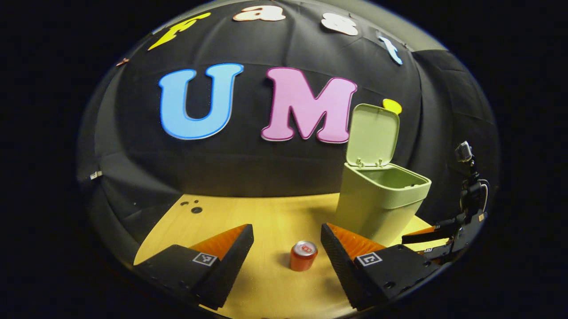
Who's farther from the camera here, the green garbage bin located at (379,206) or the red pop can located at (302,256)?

red pop can

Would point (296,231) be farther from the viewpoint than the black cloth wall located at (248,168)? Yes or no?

No

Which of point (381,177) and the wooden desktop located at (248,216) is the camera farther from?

wooden desktop located at (248,216)

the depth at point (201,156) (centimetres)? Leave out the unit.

47.7

